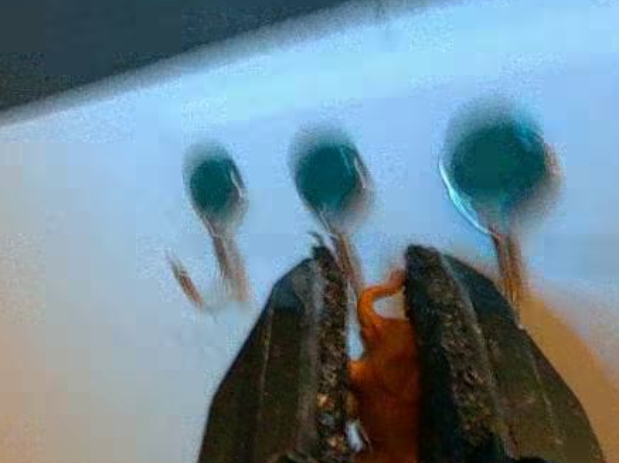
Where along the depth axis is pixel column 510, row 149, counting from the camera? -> ~4.2 in
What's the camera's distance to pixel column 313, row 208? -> ~5.2 in
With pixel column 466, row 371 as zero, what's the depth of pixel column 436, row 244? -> ~1.6 in
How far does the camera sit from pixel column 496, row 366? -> ~3.1 in
